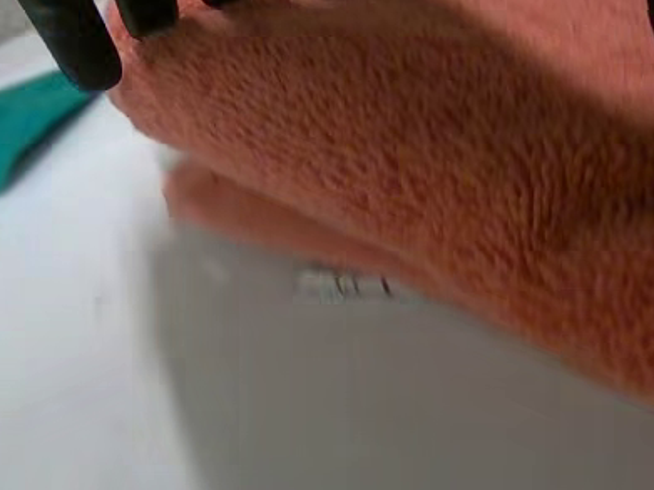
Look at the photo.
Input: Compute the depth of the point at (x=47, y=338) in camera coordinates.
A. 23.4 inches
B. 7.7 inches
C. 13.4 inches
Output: B
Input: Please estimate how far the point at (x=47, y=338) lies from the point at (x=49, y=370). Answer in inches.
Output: 0.5 inches
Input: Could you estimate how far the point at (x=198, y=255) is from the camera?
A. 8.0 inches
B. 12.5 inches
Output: A
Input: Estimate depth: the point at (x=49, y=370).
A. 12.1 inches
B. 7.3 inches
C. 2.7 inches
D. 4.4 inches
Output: B
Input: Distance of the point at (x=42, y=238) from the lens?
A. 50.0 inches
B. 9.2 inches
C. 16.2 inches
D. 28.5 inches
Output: B
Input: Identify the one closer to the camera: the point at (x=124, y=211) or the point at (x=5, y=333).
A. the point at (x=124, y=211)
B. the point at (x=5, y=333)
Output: B
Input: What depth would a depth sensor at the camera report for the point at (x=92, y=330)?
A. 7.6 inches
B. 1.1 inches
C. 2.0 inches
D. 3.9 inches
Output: A
